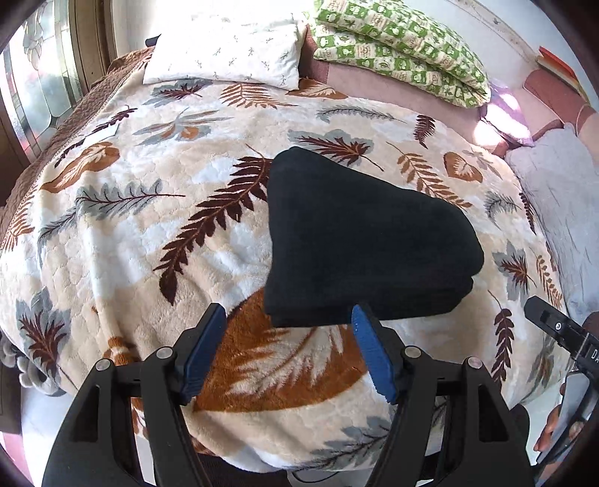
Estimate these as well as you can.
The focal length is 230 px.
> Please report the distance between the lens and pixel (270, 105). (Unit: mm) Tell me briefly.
385 mm from the camera.
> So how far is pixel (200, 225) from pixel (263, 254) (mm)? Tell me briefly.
Around 69 mm, point to point.
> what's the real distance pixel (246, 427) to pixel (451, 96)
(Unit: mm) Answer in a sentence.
I'd say 751 mm.
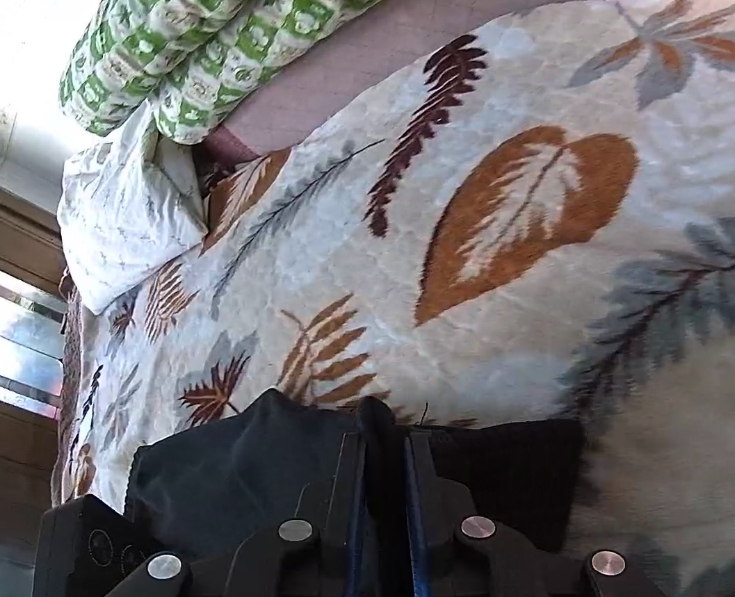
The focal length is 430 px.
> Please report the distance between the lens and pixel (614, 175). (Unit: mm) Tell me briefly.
211 mm from the camera.
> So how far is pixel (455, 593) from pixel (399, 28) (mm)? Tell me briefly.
Around 442 mm, point to point.
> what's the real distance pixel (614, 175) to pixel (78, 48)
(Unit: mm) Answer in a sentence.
I'd say 498 mm.
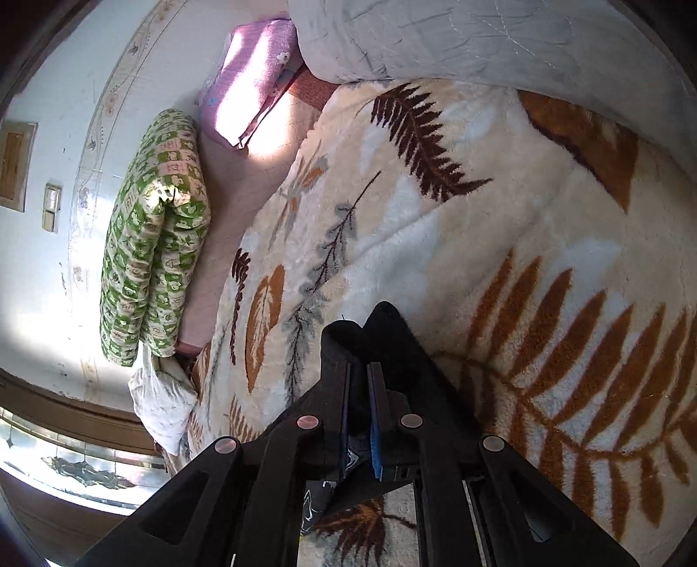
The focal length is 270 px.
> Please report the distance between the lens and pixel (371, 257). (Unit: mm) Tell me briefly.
191 mm from the camera.
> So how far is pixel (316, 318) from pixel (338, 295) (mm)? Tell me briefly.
Around 38 mm, point to point.
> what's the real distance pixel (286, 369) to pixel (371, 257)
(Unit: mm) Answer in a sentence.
I'd say 148 mm.
